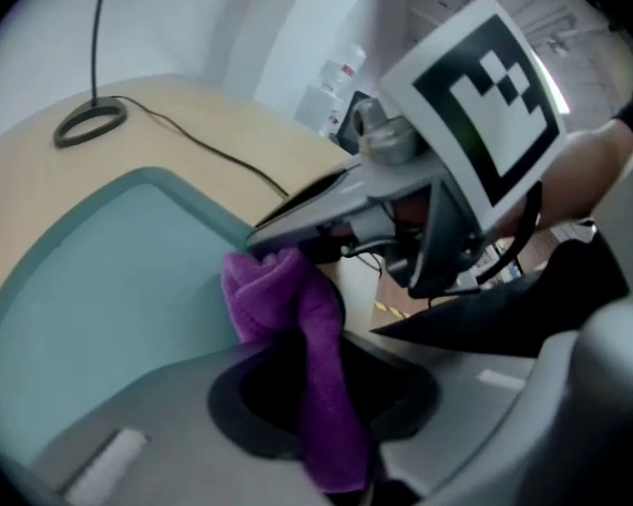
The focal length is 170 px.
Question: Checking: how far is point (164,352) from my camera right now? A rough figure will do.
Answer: approximately 69 millimeters

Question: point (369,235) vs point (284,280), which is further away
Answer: point (284,280)

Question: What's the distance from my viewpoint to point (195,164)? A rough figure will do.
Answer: approximately 159 millimeters

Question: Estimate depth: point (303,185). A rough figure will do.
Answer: approximately 229 millimeters

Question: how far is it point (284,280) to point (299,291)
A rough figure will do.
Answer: approximately 13 millimeters

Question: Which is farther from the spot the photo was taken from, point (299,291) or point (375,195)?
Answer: point (299,291)

